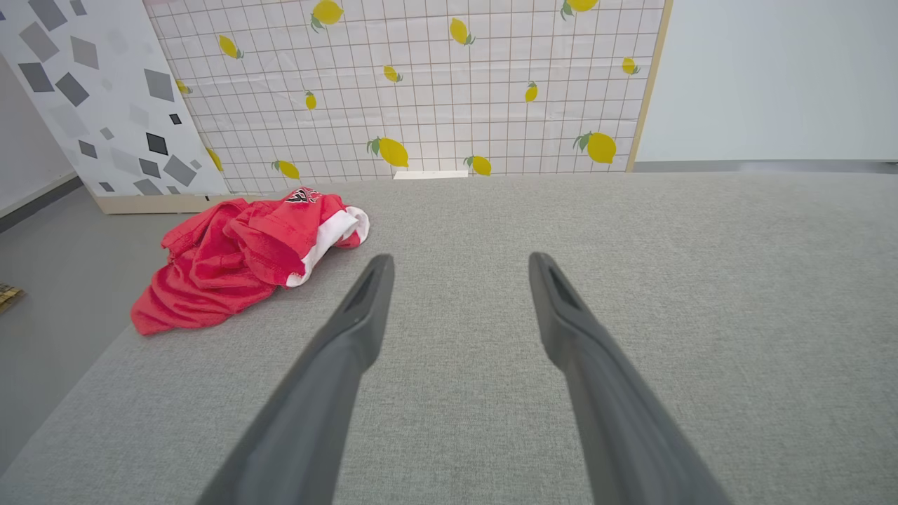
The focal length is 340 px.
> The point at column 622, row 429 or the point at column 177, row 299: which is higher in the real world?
It's the point at column 622, row 429.
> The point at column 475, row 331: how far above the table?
It's 0.000 metres up.
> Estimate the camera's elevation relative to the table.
It's 0.231 metres up.
